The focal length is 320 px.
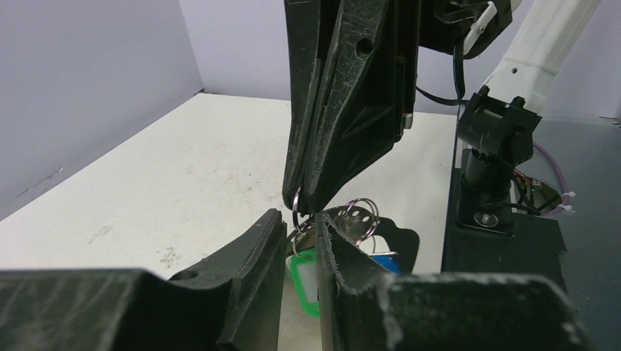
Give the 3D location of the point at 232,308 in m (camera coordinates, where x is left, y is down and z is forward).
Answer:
(0.012, 0.021, 0.051)

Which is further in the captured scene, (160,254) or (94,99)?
(94,99)

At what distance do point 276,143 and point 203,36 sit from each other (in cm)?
44.9

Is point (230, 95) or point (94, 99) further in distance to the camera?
point (230, 95)

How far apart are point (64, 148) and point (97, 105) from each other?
0.382 ft

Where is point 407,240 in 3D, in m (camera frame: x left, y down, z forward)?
(-0.134, 0.082, 0.428)

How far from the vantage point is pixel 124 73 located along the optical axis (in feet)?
2.42

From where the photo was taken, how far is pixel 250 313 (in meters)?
0.07

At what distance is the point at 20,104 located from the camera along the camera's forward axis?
56.6 centimetres

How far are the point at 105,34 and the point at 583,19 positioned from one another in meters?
0.82

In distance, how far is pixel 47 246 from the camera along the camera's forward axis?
482mm

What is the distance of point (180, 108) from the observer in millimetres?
853

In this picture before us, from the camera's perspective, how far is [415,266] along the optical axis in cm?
39.7

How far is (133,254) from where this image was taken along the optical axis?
45.2 cm

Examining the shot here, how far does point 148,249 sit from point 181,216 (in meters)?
0.07

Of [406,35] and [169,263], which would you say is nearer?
[406,35]

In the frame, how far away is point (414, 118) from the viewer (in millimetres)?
693
